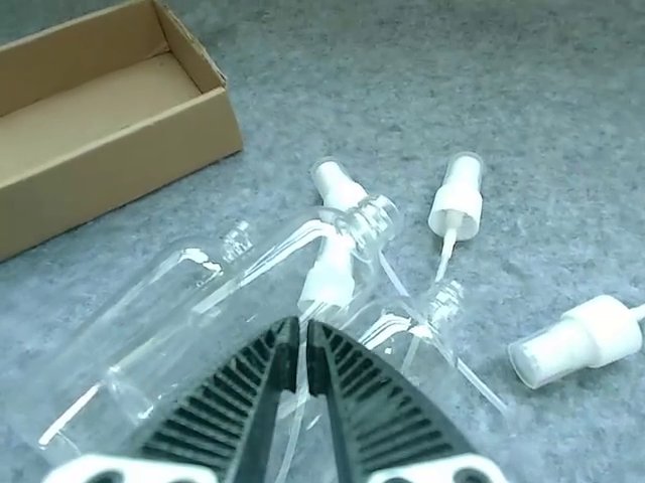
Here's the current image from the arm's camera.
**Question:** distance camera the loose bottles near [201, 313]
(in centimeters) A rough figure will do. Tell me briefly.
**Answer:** From the viewpoint of this photo, the loose bottles near [201, 313] is 21 cm away.

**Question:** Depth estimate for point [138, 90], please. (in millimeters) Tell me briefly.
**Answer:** The camera sees point [138, 90] at a depth of 323 mm.

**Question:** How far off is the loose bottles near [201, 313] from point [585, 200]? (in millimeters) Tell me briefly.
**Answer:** The direct distance between point [585, 200] and the loose bottles near [201, 313] works out to 190 mm.

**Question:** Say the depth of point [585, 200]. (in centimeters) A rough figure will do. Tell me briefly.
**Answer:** Seen from the camera, point [585, 200] lies at a depth of 22 cm.

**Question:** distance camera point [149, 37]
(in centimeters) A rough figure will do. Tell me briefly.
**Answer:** Measured from the camera, point [149, 37] is 34 cm away.

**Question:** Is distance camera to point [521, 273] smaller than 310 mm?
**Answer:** yep

